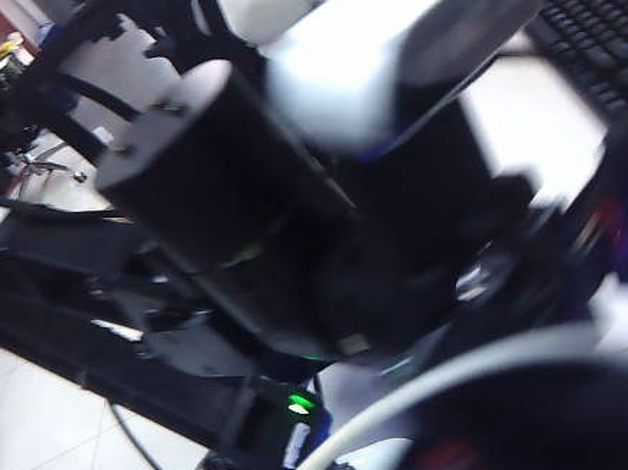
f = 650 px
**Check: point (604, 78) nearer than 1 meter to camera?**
yes

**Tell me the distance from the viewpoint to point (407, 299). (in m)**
Roughly 0.193 meters.

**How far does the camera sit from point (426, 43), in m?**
Looks like 0.140 meters.

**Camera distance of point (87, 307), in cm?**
That's 31.9 centimeters.

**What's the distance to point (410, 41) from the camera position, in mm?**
Somewhere near 136 millimeters.

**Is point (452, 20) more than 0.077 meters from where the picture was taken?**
yes

